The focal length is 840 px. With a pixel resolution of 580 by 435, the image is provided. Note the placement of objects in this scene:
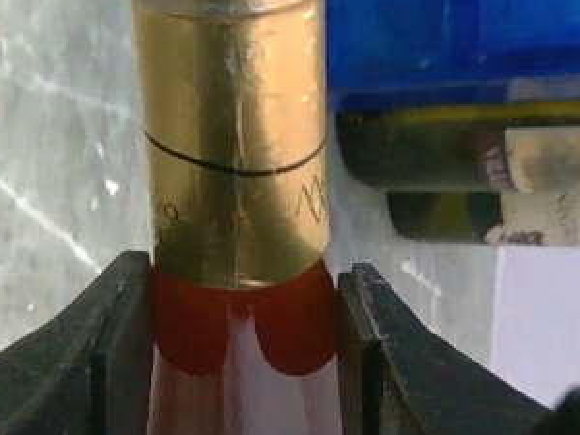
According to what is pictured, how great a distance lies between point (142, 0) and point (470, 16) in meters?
0.222

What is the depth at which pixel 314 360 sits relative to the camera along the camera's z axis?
0.135 m

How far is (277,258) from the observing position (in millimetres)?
128

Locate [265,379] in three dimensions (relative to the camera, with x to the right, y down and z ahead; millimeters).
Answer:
(-4, 25, 131)

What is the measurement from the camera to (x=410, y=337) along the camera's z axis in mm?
104

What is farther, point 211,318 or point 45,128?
point 45,128

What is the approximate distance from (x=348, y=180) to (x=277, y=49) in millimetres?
333

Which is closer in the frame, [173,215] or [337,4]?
[173,215]

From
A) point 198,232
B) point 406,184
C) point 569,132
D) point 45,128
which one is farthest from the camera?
point 406,184

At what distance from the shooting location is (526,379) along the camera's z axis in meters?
0.685

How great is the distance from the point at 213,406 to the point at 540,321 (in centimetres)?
60.6

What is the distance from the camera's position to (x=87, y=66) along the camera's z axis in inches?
10.37

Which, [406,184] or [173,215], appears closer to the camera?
[173,215]

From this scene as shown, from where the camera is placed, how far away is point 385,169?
0.426m

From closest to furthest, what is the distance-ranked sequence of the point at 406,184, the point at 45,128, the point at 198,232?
the point at 198,232, the point at 45,128, the point at 406,184

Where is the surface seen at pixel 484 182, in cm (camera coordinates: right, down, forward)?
(9.4, -1.7, 40.9)

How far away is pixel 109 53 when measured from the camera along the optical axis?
0.272m

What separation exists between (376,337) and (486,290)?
1.954ft

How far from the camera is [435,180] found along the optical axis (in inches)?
16.56

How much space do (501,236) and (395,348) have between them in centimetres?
38.5

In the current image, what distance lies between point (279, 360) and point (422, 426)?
59 millimetres

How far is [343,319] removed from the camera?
12.9 centimetres

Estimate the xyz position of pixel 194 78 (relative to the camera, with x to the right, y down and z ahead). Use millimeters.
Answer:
(-13, -18, 110)
